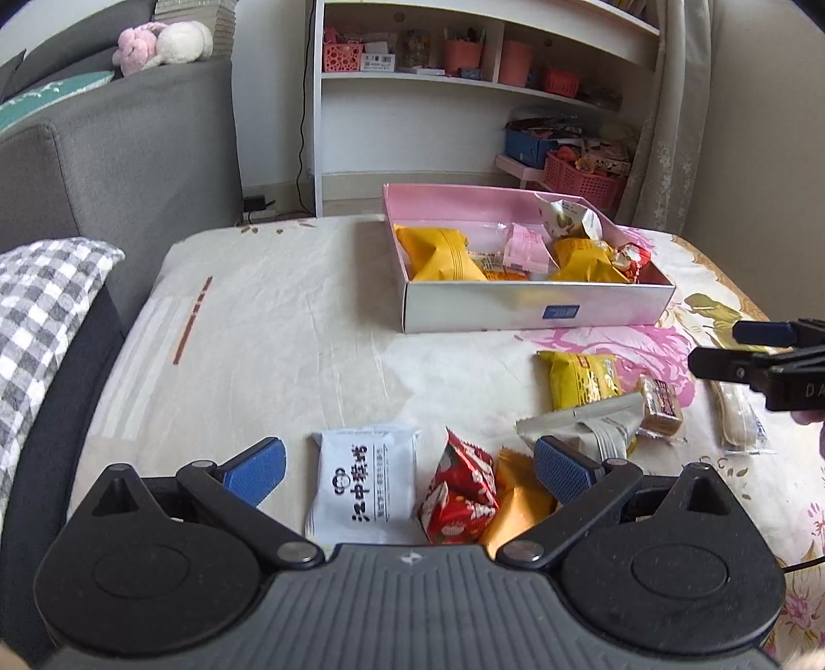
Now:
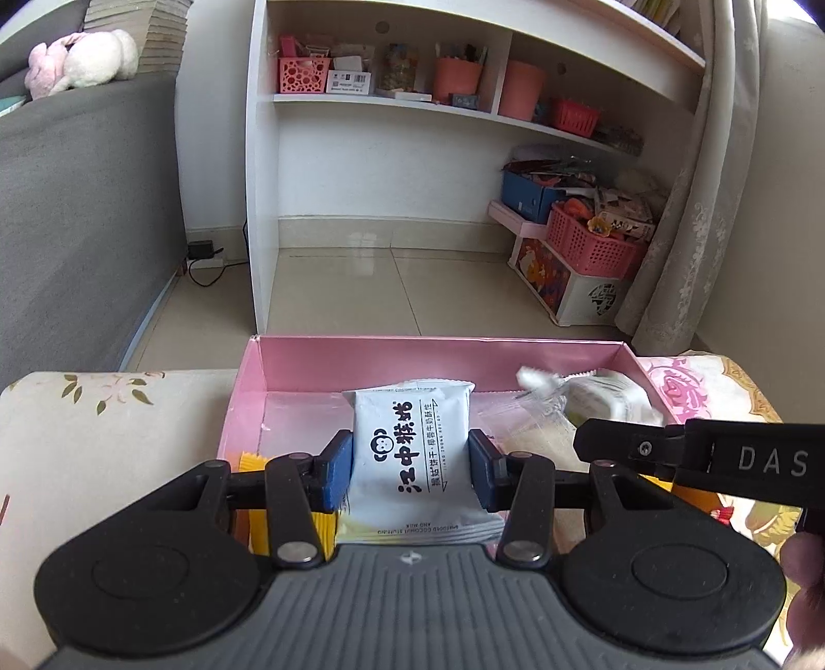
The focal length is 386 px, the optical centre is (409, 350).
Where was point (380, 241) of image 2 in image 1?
hidden
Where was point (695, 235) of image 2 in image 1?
[662, 166]
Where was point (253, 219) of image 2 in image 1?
[318, 165]
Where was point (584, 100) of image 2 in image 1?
[569, 67]
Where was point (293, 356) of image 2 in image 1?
[405, 198]
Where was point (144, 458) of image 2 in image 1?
[322, 248]
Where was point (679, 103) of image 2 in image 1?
[643, 65]
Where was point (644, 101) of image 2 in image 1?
[619, 65]
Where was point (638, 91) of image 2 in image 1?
[614, 58]
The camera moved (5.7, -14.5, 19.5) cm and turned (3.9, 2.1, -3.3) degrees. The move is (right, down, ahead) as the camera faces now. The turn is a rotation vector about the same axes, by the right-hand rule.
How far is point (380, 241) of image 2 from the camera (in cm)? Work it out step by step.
In image 1: hidden, so can't triangulate
Estimated depth ≈ 109.5 cm
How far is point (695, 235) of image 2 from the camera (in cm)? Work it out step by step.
In image 1: (662, 166)
Lens distortion: too large to triangulate
Estimated depth ≈ 59.4 cm
